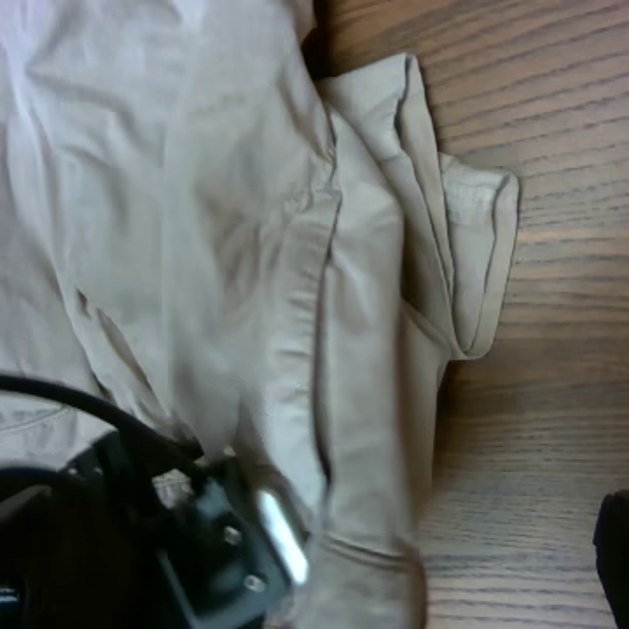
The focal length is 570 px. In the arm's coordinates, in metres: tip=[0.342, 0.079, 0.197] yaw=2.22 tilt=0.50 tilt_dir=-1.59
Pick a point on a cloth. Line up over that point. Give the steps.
Cloth: pixel (236, 250)
Going straight down, the gripper lands at: (496, 335)
Offset right in the image ≈ -0.126 m
Offset up in the image ≈ 0.042 m
Image right, in the arm's axes = (cos(yaw), sin(yaw)) = (cos(2.22), sin(2.22)) = (-0.605, 0.797)
Image up, in the arm's axes = (-sin(yaw), cos(yaw)) = (-0.797, -0.605)
Move = offset right × image right + offset up × image up = -0.126 × (-0.605, 0.797) + 0.042 × (-0.797, -0.605) = (0.043, -0.126) m
Goal = tip + move = (0.342, 0.079) + (0.043, -0.126) = (0.385, -0.047) m
Length of the move = √(0.043² + (-0.126)²) = 0.133 m
Lined up before moving (within 0.02 m)? 0.133 ≥ 0.02, so no
